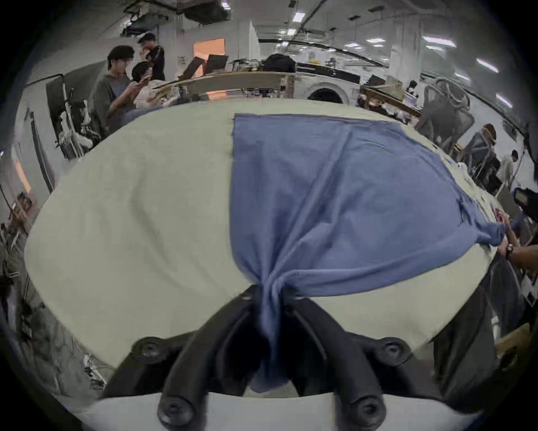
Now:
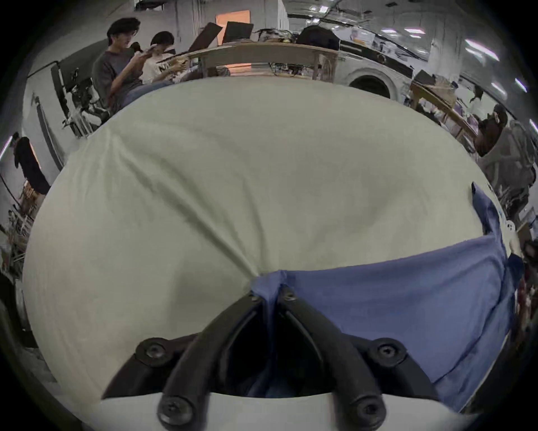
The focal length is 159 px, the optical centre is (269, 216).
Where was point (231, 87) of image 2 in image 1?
[217, 105]
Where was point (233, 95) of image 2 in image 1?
[219, 108]
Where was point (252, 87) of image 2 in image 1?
[230, 104]
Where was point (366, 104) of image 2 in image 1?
[309, 106]
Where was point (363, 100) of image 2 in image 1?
[308, 104]
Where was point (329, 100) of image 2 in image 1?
[280, 106]
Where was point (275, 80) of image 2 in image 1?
[246, 100]
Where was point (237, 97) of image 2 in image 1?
[222, 109]
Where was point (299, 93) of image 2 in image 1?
[261, 105]
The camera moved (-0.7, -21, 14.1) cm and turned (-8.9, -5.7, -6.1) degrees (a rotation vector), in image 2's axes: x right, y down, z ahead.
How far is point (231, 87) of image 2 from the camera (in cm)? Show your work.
Same point in image 1: (217, 105)
Lens distortion: too large to triangulate
Depth by eye ≈ 36.5 cm
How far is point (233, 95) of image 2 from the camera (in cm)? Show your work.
Same point in image 1: (219, 108)
Lens distortion: too large to triangulate
Depth by eye ≈ 30.5 cm
